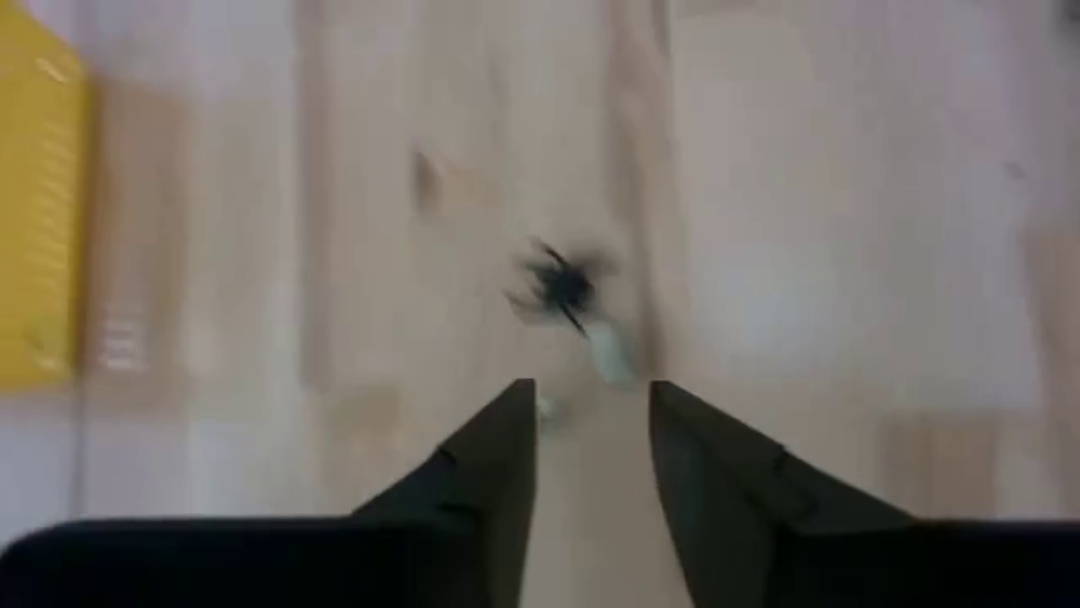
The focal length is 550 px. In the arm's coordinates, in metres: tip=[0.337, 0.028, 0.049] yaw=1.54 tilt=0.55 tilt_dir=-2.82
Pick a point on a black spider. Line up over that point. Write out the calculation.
Black spider: at (564, 289)
Spot straight below the gripper: (618, 403)
Gap right in the image ≈ -0.015 m
Gap up in the image ≈ 0.035 m
Image right, in the arm's axes = (cos(yaw), sin(yaw)) = (cos(1.54), sin(1.54)) = (0.031, 1.000)
Image up, in the arm's axes = (-sin(yaw), cos(yaw)) = (-1.000, 0.031)
Move = gap right × image right + gap up × image up = -0.015 × (0.031, 1.000) + 0.035 × (-1.000, 0.031) = (-0.035, -0.014) m
Goal = tip + move = (0.337, 0.028) + (-0.035, -0.014) = (0.302, 0.014) m
Distance to move = √((-0.035)² + (-0.014)²) = 0.038 m
Lined up before moving (within 0.02 m)? 0.038 ≥ 0.02, so no
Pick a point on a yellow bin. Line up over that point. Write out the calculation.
Yellow bin: at (43, 75)
Spot straight below the gripper: (618, 403)
Gap right in the image ≈ -0.198 m
Gap up in the image ≈ 0.115 m
Image right, in the arm's axes = (cos(yaw), sin(yaw)) = (cos(1.54), sin(1.54)) = (0.031, 1.000)
Image up, in the arm's axes = (-sin(yaw), cos(yaw)) = (-1.000, 0.031)
Move = gap right × image right + gap up × image up = -0.198 × (0.031, 1.000) + 0.115 × (-1.000, 0.031) = (-0.121, -0.194) m
Goal = tip + move = (0.337, 0.028) + (-0.121, -0.194) = (0.216, -0.166) m
Distance to move = √((-0.121)² + (-0.194)²) = 0.229 m
Lined up before moving (within 0.02 m)? 0.229 ≥ 0.02, so no
